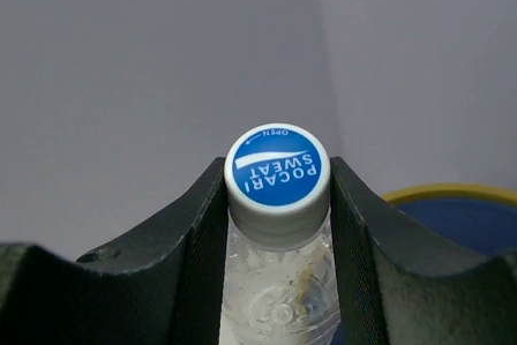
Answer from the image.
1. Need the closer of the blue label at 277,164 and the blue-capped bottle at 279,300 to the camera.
I'd say the blue label.
